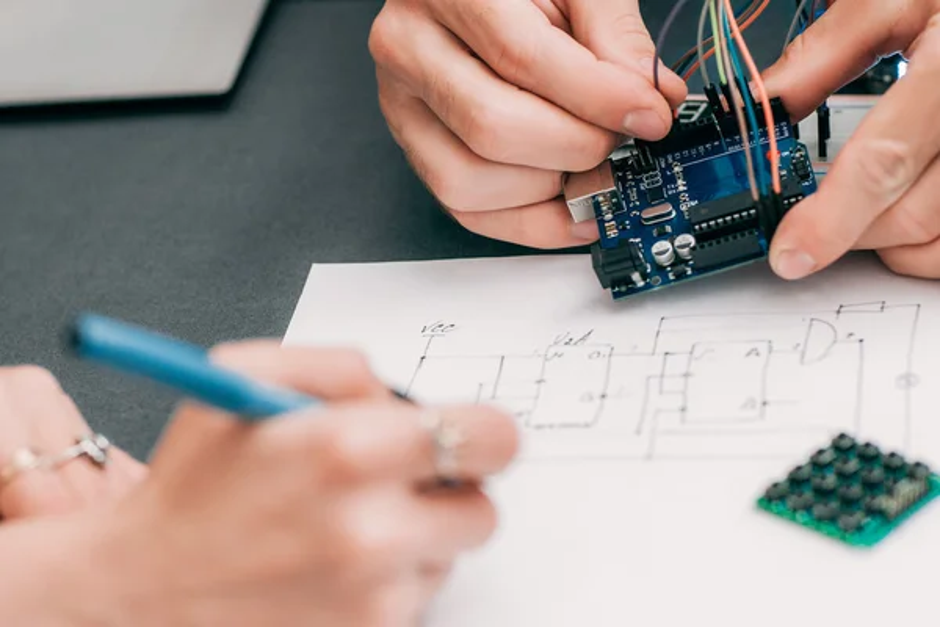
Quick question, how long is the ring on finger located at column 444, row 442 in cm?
About 1.8 cm.
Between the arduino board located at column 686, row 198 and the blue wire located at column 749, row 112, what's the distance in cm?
About 3.5 cm.
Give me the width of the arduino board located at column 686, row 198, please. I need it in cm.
About 4.8 cm.
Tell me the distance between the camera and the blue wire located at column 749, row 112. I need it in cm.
About 56.9 cm.
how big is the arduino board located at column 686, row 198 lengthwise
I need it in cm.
About 7.8 cm.
